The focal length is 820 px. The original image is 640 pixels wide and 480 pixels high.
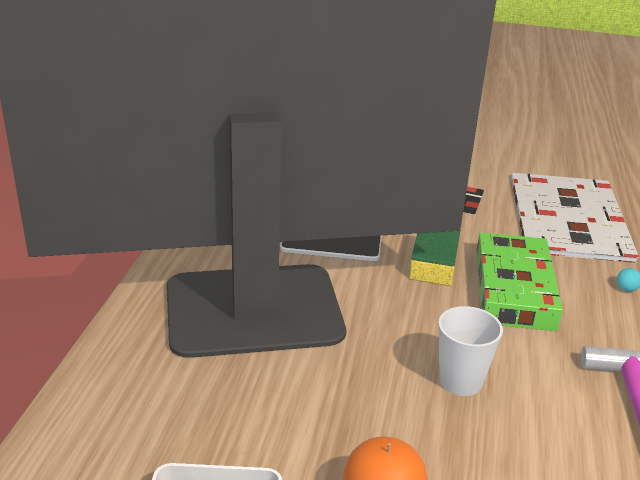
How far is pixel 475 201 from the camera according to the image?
52.72 inches

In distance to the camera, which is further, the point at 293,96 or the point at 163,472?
the point at 293,96

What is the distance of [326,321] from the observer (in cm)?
104.3

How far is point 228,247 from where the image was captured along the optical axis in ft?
3.92

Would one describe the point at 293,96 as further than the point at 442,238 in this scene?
No

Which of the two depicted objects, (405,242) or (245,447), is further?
(405,242)

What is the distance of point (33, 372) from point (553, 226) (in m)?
1.44

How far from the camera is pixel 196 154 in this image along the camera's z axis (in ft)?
3.06

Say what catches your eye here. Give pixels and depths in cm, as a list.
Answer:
- cup (464, 358): 91.3 cm
- ball (628, 279): 112.3 cm

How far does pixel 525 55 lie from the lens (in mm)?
1945

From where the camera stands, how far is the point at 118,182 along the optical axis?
93.5cm

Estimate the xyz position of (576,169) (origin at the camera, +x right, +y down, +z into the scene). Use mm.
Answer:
(453, -124, 1453)

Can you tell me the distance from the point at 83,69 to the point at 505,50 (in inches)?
52.60

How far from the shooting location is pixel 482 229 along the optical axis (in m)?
1.27

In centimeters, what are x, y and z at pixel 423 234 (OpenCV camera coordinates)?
(14.8, -0.8, 117.4)

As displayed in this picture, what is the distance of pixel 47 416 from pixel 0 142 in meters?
2.58

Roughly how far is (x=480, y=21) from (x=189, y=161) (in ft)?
1.18

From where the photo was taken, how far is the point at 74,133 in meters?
0.89
